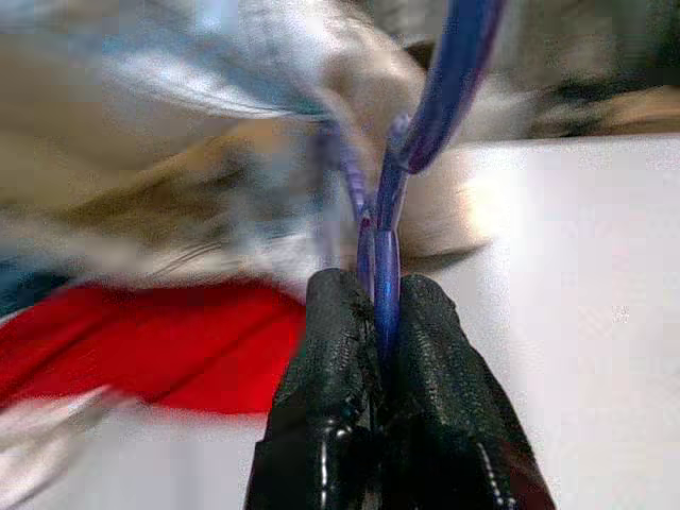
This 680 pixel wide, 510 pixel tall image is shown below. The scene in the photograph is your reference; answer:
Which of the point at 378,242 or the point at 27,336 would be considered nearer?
the point at 378,242

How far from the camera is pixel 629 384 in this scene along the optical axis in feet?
0.825

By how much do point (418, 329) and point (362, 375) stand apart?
0.013 meters

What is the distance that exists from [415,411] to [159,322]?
0.293 m

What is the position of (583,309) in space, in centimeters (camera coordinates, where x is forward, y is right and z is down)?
(31.2, 17.8, 4.2)

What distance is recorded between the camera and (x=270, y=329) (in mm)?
321

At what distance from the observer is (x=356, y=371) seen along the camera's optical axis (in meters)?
0.064

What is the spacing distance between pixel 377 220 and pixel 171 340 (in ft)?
0.861

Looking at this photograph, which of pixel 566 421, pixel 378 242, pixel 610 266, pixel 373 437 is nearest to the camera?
pixel 373 437

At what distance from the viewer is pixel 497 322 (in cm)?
31.6

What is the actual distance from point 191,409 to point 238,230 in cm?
12.3

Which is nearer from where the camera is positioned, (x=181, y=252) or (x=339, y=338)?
(x=339, y=338)

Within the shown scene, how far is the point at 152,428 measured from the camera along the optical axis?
28.0 centimetres

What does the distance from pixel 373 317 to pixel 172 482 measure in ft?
0.758

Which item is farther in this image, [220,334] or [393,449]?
[220,334]

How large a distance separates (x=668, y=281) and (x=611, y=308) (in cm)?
5.8

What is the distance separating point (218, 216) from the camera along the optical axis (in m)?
0.270

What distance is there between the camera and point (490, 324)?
315 mm

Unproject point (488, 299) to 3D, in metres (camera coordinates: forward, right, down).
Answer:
(0.341, 0.118, 0.037)

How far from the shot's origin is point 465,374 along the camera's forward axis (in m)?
0.063

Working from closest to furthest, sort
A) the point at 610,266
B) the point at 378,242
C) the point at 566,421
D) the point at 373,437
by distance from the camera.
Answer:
the point at 373,437 → the point at 378,242 → the point at 566,421 → the point at 610,266

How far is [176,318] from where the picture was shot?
31.8 cm

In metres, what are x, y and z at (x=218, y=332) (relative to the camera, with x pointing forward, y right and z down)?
(0.317, -0.088, 0.059)
